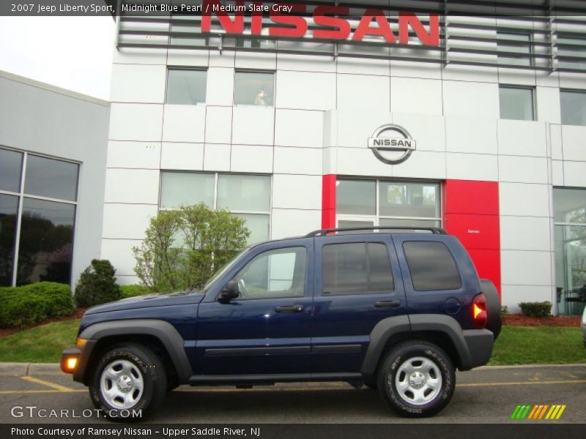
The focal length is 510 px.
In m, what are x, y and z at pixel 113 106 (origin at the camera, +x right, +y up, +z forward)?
(-4.86, 3.07, 13.76)

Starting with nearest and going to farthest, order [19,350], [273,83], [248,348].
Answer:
1. [248,348]
2. [19,350]
3. [273,83]

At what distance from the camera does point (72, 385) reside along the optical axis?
689cm

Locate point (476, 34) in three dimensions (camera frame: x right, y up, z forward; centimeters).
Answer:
(537, 541, 1483)

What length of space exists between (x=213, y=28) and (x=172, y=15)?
120 cm

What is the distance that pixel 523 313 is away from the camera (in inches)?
518

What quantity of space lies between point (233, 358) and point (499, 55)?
13.0m

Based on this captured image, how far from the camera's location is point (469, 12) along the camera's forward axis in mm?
14867

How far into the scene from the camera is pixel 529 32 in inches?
592

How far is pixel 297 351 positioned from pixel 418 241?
1757 mm

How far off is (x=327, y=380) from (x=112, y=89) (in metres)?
11.5

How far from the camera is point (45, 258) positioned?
12648 millimetres

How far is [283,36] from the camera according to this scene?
46.2ft

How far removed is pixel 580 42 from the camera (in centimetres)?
1521

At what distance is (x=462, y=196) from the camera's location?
540 inches

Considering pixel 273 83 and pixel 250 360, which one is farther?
pixel 273 83

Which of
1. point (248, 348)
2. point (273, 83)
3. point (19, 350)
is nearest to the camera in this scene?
point (248, 348)

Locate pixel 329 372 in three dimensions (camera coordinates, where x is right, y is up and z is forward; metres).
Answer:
(0.37, -1.52, 5.03)

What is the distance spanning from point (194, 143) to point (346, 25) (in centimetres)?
537

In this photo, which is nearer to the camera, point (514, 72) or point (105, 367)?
point (105, 367)

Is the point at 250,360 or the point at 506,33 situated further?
the point at 506,33

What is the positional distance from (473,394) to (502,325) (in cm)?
547

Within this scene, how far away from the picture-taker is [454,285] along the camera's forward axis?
524 cm
